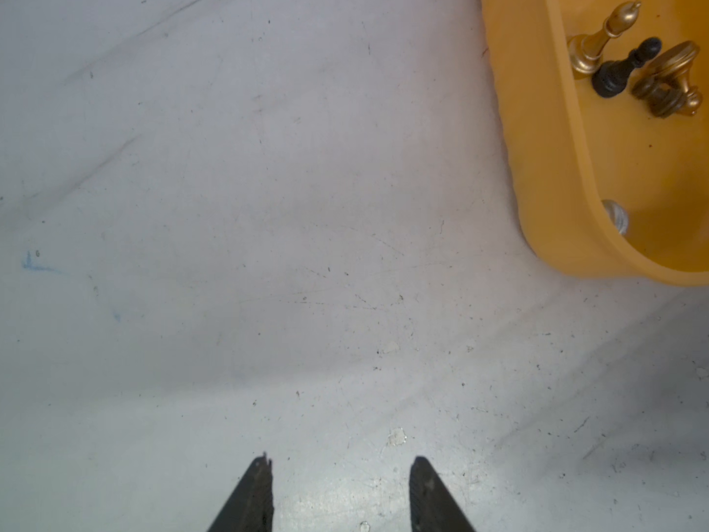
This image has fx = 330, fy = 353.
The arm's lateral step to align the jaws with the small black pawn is 17.4 cm right.
